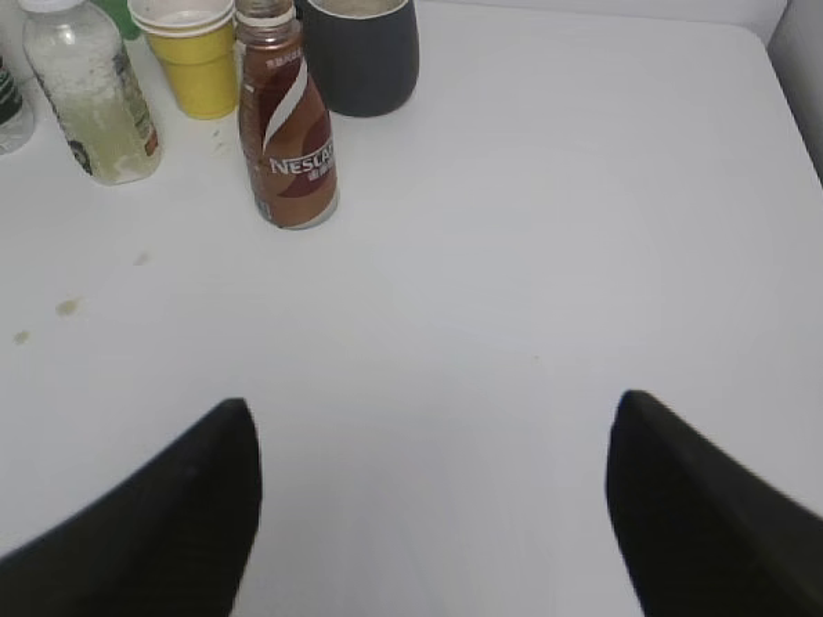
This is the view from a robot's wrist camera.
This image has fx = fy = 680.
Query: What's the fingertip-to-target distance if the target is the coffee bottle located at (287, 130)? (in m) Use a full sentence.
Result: The separation between the fingertips and the coffee bottle located at (287, 130) measures 0.312 m.
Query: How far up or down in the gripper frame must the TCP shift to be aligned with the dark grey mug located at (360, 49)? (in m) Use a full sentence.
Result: The up/down offset of the dark grey mug located at (360, 49) from the tool axis, in the end effector's frame, is 0.040 m up.
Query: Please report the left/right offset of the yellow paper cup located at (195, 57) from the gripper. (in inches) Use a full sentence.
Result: The side-to-side move that centers the gripper on the yellow paper cup located at (195, 57) is 6.3 in left.
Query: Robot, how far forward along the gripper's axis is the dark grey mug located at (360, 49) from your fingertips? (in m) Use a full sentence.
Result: The fingertips would draw level with the dark grey mug located at (360, 49) after a forward move of 0.410 m.
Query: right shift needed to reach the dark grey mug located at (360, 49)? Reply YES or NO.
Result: NO
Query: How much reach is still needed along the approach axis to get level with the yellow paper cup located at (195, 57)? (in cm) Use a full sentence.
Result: Ignoring sideways offset, the yellow paper cup located at (195, 57) is ahead of the fingertips along the gripper's axis by 40.4 cm.
